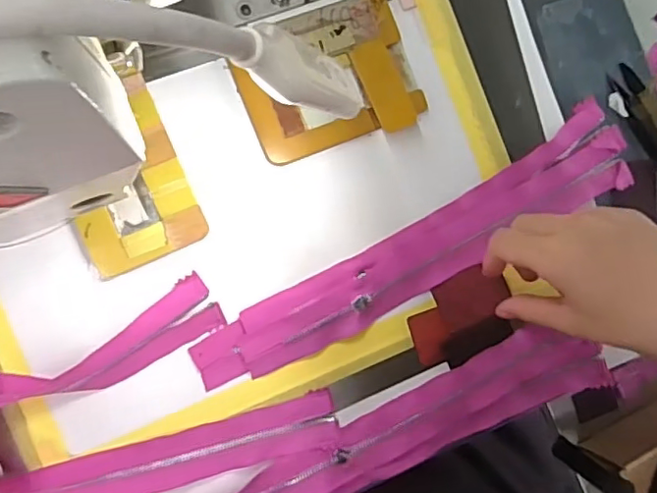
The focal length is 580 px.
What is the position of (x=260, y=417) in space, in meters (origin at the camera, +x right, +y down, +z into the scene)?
(-0.043, 0.108, 0.368)

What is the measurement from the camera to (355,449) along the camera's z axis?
37.3 cm

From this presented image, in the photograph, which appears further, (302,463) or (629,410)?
(629,410)

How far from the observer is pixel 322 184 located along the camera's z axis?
383mm

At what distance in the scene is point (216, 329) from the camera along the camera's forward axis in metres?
0.365

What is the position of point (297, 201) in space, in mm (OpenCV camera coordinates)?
(-21, -29, 380)

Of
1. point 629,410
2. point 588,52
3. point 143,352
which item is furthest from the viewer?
point 629,410

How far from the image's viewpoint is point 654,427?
67.5cm

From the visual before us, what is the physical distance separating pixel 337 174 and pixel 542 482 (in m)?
0.351

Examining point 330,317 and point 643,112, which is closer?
point 330,317

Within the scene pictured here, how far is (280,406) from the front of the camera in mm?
368

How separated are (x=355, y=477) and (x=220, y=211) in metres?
0.190

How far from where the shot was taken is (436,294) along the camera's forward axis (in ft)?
1.284

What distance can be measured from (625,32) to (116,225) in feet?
1.254

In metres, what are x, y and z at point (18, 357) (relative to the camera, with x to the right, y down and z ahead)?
(-0.186, 0.067, 0.344)

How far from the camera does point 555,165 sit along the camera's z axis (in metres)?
0.408

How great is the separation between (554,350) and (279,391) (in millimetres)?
188

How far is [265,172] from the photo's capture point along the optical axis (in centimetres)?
37.6

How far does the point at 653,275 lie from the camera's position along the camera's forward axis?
0.970 ft

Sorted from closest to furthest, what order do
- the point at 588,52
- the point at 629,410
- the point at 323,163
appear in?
the point at 323,163 → the point at 588,52 → the point at 629,410

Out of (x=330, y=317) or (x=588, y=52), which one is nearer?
(x=330, y=317)

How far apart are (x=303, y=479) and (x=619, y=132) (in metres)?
0.318

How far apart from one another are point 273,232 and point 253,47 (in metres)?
0.211
